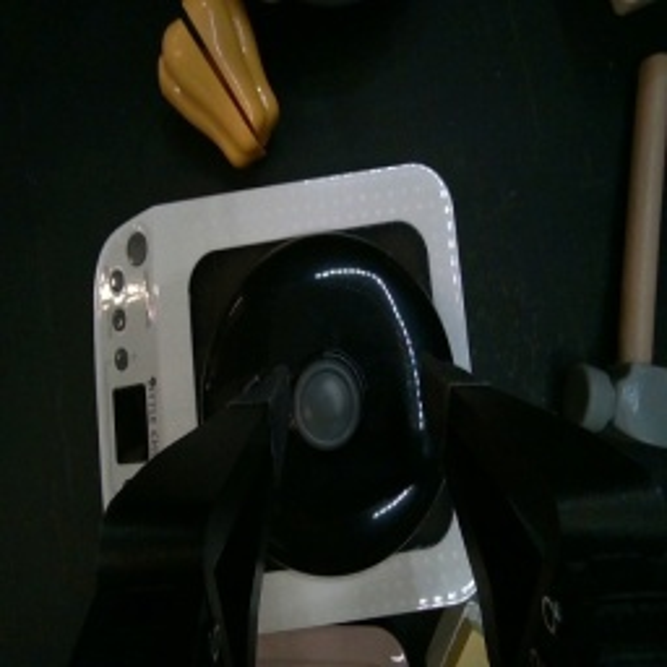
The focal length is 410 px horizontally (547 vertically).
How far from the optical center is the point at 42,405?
211 millimetres

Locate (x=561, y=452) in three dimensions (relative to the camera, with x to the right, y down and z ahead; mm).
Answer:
(46, 18, 82)

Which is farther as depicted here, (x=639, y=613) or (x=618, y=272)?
(x=618, y=272)

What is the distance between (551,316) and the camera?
0.691 feet

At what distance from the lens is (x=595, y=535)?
0.071m

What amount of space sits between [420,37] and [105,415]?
22.7 cm

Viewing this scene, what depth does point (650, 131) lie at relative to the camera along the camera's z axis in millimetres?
209

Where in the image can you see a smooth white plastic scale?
(287, 235)

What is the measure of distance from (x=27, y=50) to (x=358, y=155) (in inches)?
7.63

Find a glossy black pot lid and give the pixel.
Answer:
(334, 418)

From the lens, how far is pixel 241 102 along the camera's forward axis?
0.651ft

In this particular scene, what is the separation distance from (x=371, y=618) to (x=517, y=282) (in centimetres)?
14.6

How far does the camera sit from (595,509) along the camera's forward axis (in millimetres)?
71

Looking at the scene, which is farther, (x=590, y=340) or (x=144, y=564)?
(x=590, y=340)

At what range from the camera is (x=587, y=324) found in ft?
0.689

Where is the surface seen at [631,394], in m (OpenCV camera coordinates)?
(0.138, 0.022, 0.189)

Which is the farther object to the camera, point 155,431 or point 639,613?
point 155,431

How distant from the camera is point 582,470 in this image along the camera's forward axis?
7.6 cm

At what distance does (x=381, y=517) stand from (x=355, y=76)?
17.2cm
